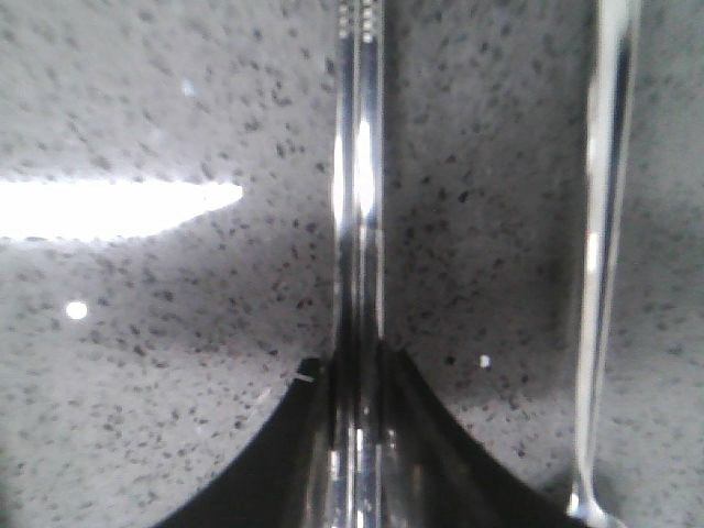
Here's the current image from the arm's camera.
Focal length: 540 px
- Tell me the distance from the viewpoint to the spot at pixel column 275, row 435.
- It's 8.3 cm away.
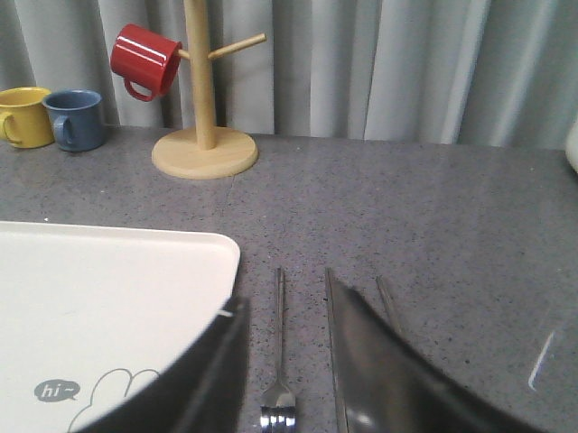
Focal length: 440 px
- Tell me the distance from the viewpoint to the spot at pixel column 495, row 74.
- It's 65.9 cm away.
